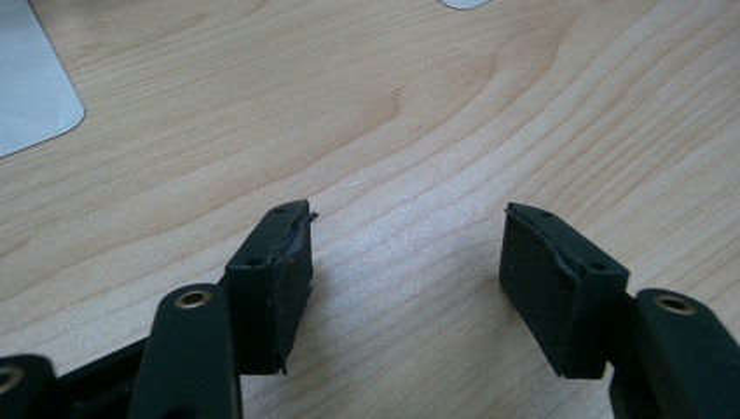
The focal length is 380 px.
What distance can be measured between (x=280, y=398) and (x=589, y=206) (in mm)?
109

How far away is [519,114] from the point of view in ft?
0.481

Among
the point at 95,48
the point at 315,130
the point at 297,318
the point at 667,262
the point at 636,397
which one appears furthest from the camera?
the point at 95,48

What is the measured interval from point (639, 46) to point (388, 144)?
135 millimetres

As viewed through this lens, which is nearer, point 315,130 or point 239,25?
point 315,130

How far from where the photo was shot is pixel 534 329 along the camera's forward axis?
79 millimetres

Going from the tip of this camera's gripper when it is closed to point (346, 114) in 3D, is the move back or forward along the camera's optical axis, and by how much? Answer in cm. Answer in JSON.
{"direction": "forward", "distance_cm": 3.1}

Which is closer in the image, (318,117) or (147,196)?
(147,196)

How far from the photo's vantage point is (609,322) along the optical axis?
0.217 feet

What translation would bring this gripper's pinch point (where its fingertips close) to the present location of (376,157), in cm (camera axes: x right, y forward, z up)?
(-0.8, 1.9, 2.6)

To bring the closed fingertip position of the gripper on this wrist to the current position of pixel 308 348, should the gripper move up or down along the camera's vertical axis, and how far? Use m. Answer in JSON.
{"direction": "down", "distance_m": 0.028}

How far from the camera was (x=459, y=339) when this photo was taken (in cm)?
9.8

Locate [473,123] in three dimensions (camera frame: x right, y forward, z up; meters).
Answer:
(0.039, 0.143, 0.033)

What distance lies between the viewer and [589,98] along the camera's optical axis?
15.3cm

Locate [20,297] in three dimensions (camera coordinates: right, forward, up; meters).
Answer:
(-0.095, 0.102, -0.024)

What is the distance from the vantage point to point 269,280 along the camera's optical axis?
0.066 m

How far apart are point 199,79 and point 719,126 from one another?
207 mm

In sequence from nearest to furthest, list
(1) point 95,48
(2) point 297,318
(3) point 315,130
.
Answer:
(2) point 297,318 < (3) point 315,130 < (1) point 95,48

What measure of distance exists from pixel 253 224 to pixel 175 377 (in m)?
0.070

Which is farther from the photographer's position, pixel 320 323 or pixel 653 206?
pixel 653 206

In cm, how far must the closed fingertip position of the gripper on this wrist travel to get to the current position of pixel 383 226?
0.7

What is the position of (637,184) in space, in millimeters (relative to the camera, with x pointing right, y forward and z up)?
(91, 128, 9)

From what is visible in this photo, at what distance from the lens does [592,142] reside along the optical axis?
5.47 inches

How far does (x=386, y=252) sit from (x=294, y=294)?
0.039 metres

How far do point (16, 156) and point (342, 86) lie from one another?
4.65 inches

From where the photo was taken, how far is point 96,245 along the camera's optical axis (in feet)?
0.366

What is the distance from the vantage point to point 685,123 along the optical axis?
14.6 cm
